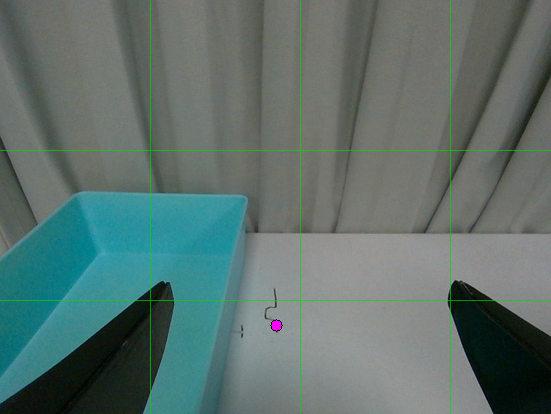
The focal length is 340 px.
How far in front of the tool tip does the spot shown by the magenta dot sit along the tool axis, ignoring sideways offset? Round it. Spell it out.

Twenty-one centimetres.

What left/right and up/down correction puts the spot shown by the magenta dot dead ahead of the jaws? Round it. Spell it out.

One centimetre left, then twenty-five centimetres down.

